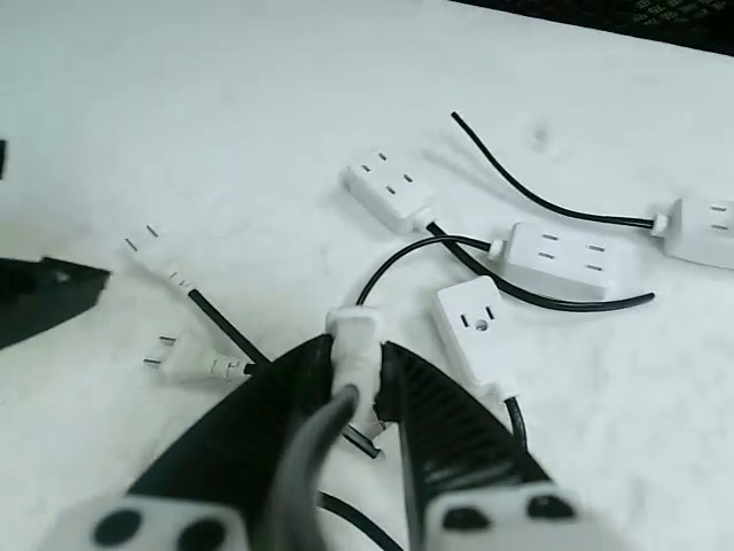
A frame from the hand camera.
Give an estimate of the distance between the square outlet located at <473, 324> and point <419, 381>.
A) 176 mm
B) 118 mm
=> B
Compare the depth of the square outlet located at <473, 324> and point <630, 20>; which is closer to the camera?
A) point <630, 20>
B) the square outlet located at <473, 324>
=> B
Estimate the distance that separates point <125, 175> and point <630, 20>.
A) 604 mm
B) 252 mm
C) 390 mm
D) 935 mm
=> A
